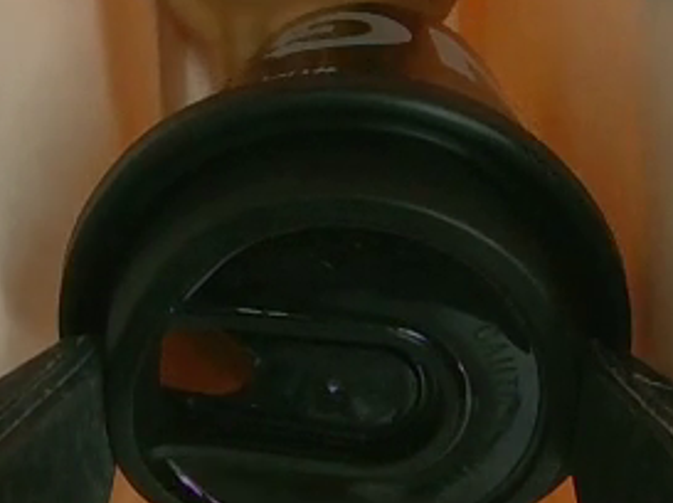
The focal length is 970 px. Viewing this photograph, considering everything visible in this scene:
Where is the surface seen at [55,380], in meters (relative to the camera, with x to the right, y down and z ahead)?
(-0.032, 0.015, 0.113)

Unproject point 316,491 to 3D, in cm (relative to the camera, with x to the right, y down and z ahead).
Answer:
(-0.3, 3.6, 15.0)

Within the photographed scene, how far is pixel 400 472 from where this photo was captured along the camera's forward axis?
146mm

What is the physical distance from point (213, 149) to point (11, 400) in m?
0.046

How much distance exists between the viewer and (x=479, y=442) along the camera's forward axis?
0.466 ft

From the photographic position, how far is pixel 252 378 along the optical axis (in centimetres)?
14.3

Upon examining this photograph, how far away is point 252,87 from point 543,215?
0.148ft

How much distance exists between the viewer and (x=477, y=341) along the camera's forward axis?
13.5cm

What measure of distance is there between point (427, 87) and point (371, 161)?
1.5 centimetres

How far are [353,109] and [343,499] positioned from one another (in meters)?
0.059

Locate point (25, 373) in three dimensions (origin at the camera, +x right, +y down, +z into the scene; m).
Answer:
(-0.037, 0.014, 0.116)

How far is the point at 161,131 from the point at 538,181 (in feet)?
0.175

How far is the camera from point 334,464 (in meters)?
0.145

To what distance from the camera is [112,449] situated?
13.4cm

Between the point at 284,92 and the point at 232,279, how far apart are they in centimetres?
2.7

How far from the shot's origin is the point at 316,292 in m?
0.136

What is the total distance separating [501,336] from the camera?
0.441 feet

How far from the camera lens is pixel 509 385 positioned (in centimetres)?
13.8
